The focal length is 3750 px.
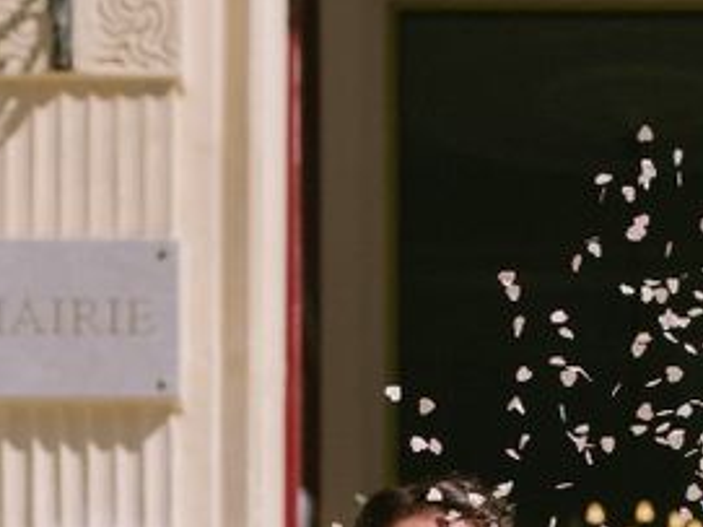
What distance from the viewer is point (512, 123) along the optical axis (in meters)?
12.9

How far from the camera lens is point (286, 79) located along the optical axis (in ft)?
31.3

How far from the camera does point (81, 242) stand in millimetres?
8859

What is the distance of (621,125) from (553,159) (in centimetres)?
27

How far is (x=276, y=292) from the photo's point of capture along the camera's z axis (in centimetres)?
917

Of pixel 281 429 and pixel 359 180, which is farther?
pixel 359 180

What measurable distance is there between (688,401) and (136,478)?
4.50 m

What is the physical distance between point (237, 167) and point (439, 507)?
155 inches

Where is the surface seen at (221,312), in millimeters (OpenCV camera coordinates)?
(-312, 119, 9027)

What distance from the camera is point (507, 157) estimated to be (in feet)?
42.3

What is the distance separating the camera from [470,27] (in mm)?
12938

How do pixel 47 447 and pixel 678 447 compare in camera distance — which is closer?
pixel 47 447

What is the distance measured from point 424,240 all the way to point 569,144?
23.6 inches

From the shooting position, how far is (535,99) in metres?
12.9

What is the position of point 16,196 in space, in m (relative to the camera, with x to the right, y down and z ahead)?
(-0.79, -0.16, 8.88)

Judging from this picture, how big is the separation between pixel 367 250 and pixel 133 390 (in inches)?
161

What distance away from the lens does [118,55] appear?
892cm

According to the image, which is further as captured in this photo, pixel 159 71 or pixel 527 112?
pixel 527 112

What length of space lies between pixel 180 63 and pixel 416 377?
4.04 metres

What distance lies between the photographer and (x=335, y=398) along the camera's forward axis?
12.8 m

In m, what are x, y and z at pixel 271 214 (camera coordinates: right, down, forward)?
(-0.20, -0.12, 9.18)
